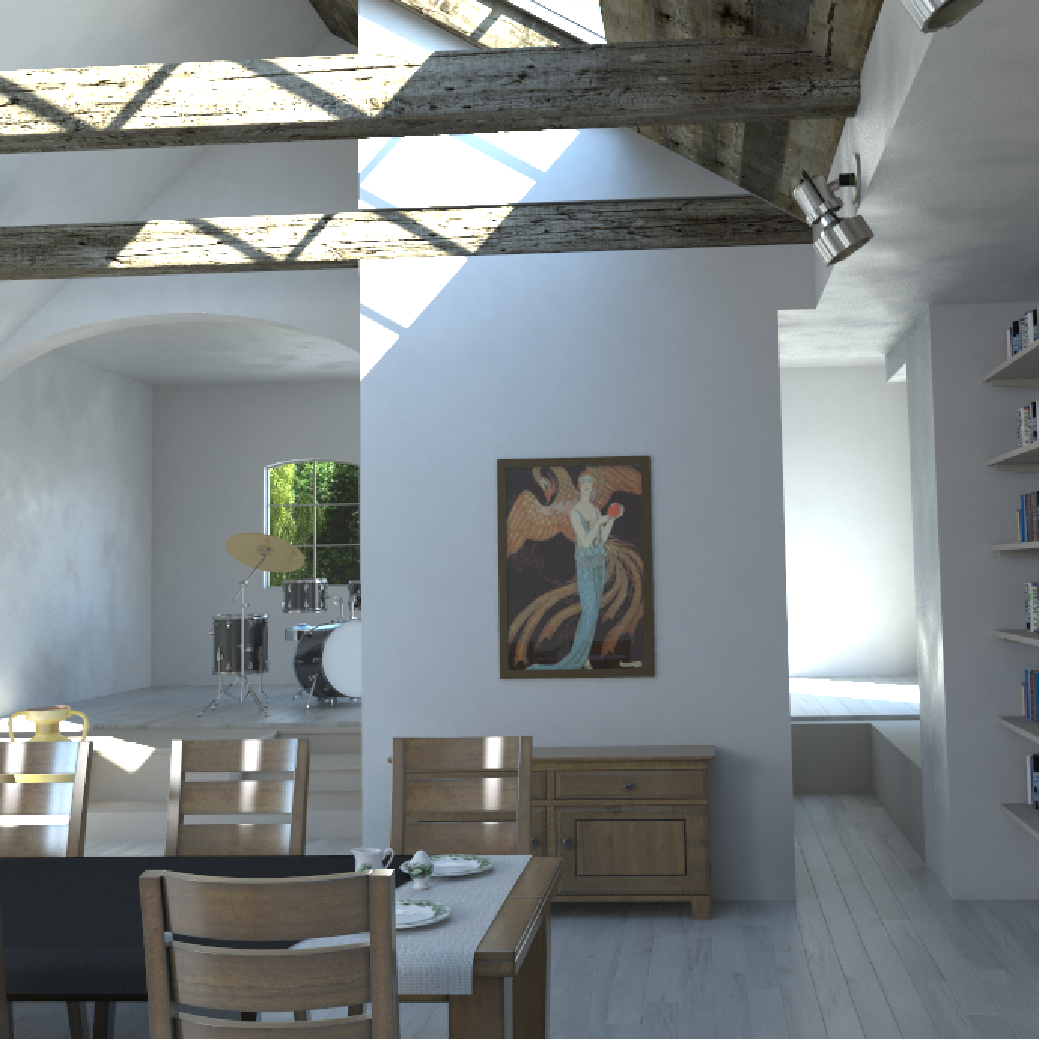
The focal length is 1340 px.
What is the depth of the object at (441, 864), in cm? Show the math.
Edge pixels: (400, 865), (493, 866)
Actual span ≈ 25.0 cm
Span in the image = √((493 − 400)² + (866 − 865)²) = 93 px
Distance from the camera = focal length × actual span / span in the image = 1340 × 25.0 / 93 = 360.2 cm
